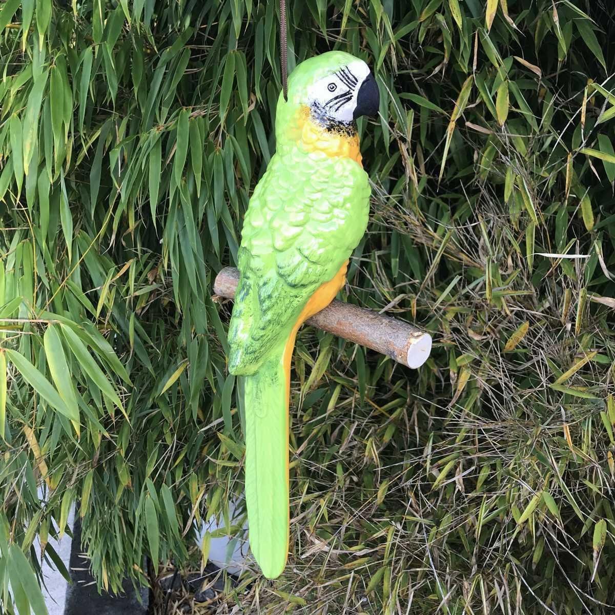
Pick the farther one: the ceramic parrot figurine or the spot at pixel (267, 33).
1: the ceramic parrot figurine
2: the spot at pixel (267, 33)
2
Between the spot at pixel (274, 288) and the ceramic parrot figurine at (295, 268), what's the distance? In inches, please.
1 in
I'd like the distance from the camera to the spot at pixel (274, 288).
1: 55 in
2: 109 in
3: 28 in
3
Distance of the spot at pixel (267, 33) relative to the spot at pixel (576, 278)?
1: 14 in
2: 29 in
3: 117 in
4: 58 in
1
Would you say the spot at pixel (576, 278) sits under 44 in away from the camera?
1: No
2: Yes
2
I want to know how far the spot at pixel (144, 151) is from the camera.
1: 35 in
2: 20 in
1
